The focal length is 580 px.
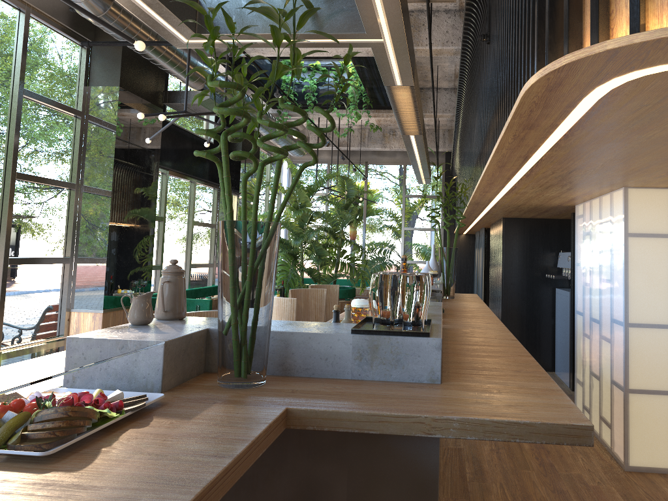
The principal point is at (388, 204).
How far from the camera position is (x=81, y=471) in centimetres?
110

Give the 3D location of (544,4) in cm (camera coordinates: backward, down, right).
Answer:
(-191, -66, 51)

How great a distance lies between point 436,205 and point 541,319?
684 cm

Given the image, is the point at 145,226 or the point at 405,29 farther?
the point at 145,226

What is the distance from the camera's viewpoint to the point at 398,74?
2.69 meters

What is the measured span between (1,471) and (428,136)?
12811mm

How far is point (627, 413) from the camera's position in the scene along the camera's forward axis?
4132mm

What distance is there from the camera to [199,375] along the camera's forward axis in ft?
6.44

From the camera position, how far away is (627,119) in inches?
88.1

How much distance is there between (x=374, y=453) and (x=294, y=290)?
3736 mm

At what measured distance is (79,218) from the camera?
644 cm

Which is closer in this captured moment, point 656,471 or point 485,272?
point 656,471

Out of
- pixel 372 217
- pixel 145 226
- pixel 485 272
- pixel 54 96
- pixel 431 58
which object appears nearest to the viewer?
pixel 431 58

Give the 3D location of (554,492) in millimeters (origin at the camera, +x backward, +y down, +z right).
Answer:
(-3690, 1835, 1054)

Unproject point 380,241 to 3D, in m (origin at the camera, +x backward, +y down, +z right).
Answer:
(-14.38, 0.93, -0.21)

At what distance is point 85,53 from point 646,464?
679 cm

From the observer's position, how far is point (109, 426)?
1.38 m

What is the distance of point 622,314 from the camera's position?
4250 mm

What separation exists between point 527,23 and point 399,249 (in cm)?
1233

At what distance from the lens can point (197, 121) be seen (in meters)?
9.49

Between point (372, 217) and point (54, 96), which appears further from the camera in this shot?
point (372, 217)

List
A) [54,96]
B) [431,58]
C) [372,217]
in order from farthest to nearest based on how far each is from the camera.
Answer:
[372,217] → [54,96] → [431,58]

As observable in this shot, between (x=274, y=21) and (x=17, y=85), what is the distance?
4.72 meters
